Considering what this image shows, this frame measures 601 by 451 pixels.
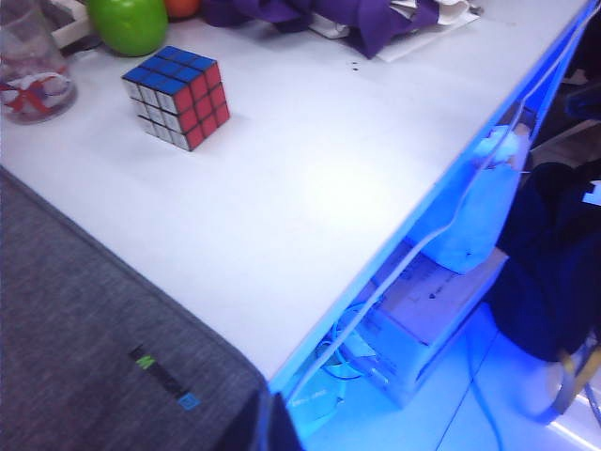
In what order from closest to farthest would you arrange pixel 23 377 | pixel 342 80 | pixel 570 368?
pixel 23 377 < pixel 342 80 < pixel 570 368

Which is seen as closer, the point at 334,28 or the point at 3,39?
the point at 3,39

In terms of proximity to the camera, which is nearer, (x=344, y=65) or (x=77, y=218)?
(x=77, y=218)

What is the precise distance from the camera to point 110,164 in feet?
1.209

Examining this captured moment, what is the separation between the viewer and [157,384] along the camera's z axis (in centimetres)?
21.9

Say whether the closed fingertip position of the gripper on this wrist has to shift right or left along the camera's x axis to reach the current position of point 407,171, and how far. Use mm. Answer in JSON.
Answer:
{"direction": "right", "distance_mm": 90}

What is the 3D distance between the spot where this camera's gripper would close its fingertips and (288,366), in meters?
0.167

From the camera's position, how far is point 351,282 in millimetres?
286

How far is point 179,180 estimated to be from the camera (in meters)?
0.353

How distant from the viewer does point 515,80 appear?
422 mm

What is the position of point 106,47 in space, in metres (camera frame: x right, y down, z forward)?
(-0.233, -0.207, 0.495)

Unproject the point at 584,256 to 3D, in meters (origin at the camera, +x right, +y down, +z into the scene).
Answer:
(0.499, 0.053, 0.775)

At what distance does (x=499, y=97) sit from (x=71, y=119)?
408 mm

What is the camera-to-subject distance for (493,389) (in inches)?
39.56

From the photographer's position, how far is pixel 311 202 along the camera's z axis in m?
0.332

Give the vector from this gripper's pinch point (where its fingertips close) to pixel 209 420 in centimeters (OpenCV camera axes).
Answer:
(-3.8, 5.5, 11.2)

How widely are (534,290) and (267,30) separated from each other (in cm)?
75.7

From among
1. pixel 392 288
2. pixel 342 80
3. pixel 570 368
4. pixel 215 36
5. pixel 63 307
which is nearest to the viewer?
pixel 63 307

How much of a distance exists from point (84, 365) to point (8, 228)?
13.4 centimetres

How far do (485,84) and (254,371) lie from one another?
13.91 inches

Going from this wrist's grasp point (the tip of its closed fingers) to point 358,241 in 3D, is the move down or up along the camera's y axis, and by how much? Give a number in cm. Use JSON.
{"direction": "up", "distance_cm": 2.7}

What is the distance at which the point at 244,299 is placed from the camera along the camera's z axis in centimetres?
28.0

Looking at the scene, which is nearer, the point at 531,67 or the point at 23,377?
the point at 23,377

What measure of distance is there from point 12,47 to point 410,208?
358mm

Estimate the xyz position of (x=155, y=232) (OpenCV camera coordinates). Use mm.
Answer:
(-114, 4, 319)

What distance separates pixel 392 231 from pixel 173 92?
200mm

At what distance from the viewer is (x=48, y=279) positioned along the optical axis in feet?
0.889
